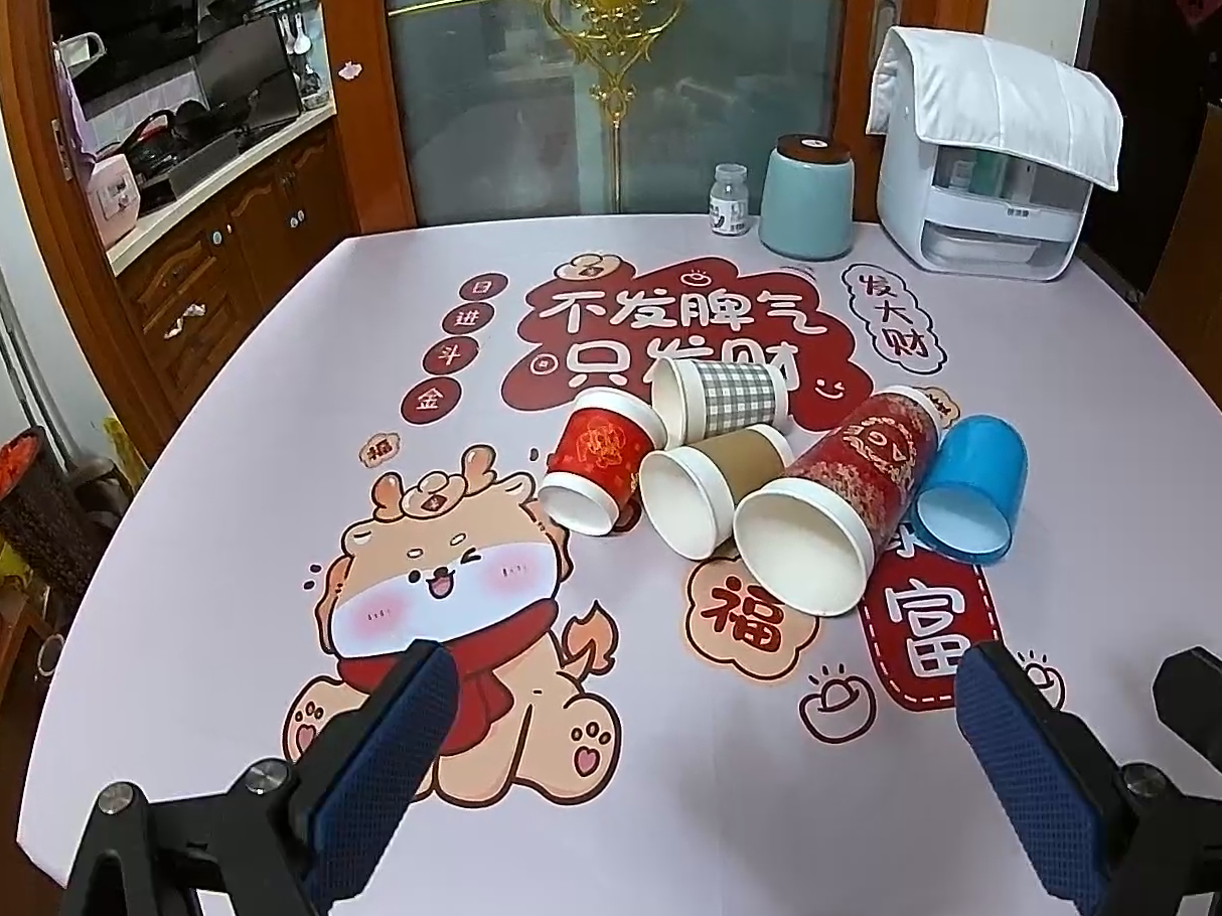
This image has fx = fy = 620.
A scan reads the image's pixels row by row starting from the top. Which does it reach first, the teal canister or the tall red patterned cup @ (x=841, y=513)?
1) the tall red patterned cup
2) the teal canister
2
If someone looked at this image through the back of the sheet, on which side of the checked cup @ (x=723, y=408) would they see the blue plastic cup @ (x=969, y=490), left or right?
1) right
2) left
2
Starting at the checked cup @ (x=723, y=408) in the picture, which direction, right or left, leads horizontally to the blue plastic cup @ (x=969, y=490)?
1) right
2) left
1
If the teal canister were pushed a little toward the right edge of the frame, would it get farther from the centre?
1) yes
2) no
1
